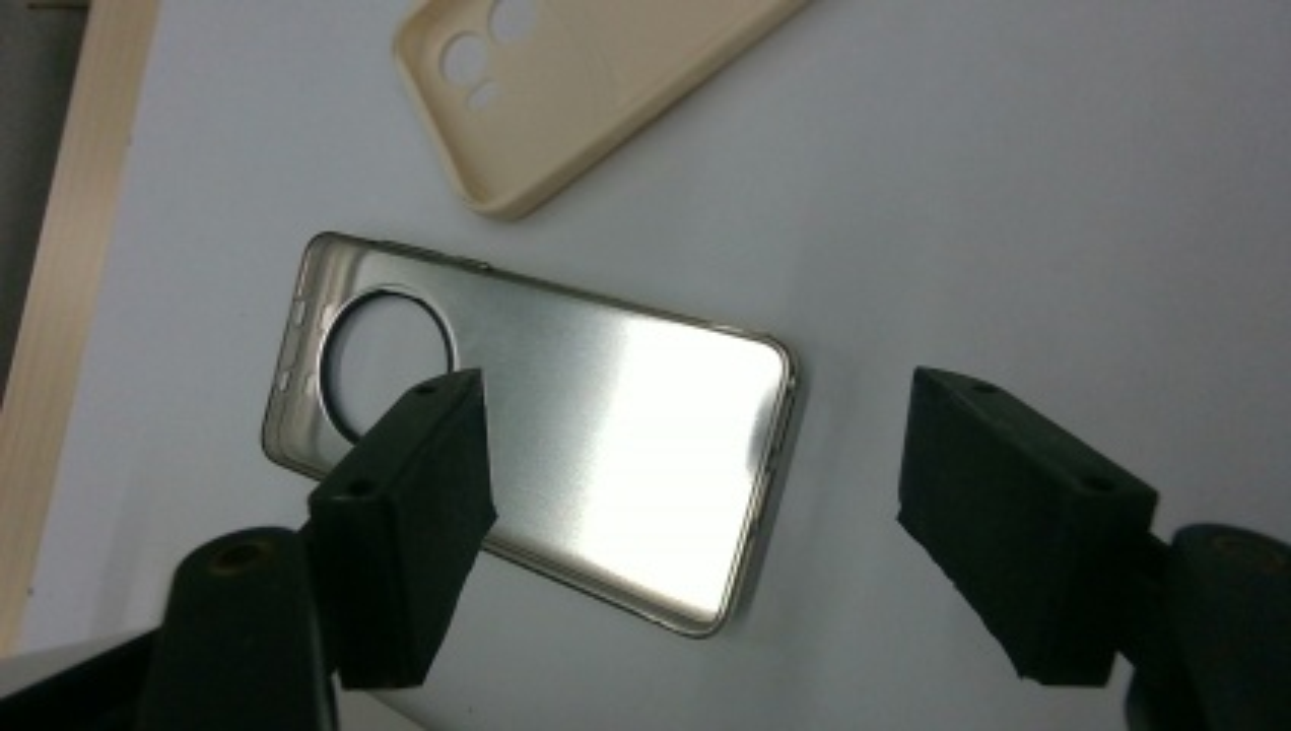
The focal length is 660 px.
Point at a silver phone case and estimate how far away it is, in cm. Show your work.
Position in the image: (637, 394)
Opposite edges: (491, 549), (559, 286)
Size in the image = √((559 - 491)² + (549 - 286)²) = 272 px
True size ≈ 8.4 cm
Distance = focal length × true size / size in the image = 660 × 8.4 / 272 = 20.4 cm
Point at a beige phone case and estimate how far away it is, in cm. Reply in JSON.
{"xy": [540, 77], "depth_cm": 21.3}
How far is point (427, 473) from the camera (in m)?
0.07
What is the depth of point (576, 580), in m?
0.19
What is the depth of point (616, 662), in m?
0.19
